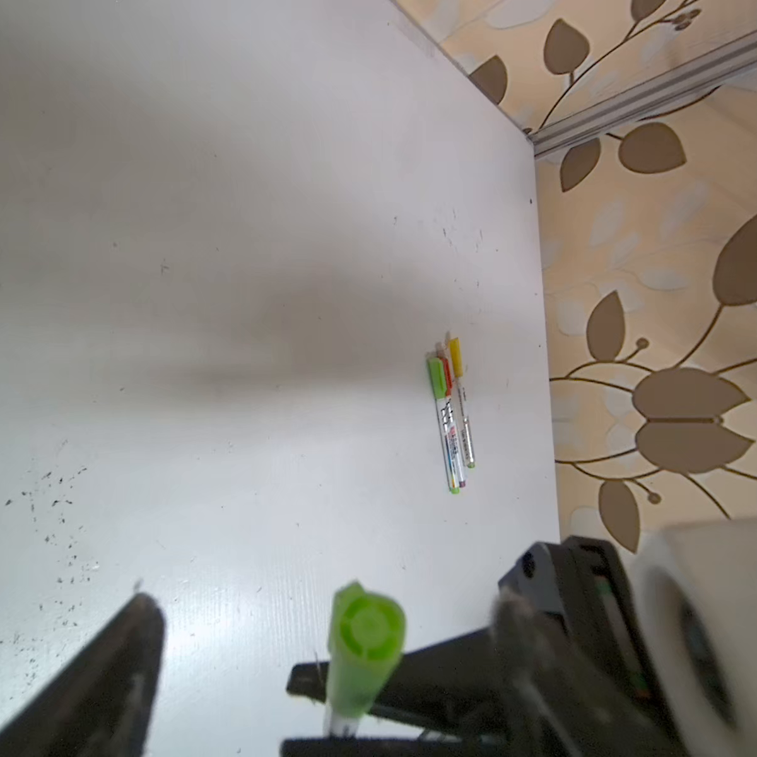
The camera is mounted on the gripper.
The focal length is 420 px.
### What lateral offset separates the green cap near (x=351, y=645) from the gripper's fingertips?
right by 0.4cm

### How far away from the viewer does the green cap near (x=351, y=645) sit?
9.0cm

